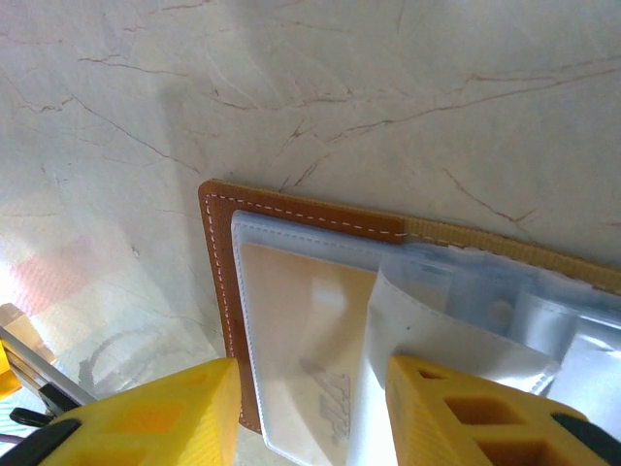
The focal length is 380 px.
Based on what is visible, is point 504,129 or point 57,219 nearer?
point 504,129

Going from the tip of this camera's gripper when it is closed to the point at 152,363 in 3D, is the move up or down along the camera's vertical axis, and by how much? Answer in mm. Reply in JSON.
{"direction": "down", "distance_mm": 33}

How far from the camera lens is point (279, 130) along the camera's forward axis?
9.1 centimetres

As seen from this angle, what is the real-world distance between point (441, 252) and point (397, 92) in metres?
0.03

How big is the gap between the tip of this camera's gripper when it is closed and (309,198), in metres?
0.04

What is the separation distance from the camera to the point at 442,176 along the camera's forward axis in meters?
0.07

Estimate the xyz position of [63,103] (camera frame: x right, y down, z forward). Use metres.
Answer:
(-0.087, -0.047, 0.136)

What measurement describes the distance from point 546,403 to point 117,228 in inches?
5.98

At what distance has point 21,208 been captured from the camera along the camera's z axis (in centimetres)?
20.3

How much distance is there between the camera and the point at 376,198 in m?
0.09

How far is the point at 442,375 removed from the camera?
0.08m

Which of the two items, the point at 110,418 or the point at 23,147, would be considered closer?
the point at 110,418

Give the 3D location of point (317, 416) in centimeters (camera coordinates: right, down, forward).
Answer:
(0.4, 5.7, 11.9)

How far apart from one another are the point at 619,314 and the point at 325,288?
57 mm

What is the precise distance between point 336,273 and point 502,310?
0.117 feet

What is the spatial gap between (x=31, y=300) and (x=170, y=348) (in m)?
0.17

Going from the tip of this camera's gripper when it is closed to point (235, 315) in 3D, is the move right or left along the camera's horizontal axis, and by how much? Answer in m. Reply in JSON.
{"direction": "left", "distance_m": 0.024}

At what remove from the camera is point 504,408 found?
0.07m

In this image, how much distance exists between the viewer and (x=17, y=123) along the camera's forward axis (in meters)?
0.16

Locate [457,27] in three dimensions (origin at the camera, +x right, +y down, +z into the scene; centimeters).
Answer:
(2.5, -3.4, 6.2)

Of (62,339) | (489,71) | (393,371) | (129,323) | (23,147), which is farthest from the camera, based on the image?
(62,339)

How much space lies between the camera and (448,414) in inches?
2.52

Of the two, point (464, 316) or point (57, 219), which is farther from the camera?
point (57, 219)

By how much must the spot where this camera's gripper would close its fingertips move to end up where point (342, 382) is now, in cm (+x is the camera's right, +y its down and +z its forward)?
(0.9, 0.6, 1.3)

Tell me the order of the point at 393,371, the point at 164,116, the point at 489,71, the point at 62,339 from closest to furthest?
the point at 489,71
the point at 393,371
the point at 164,116
the point at 62,339

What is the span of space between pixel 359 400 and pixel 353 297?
3.2cm

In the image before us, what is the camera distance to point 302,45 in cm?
7.8
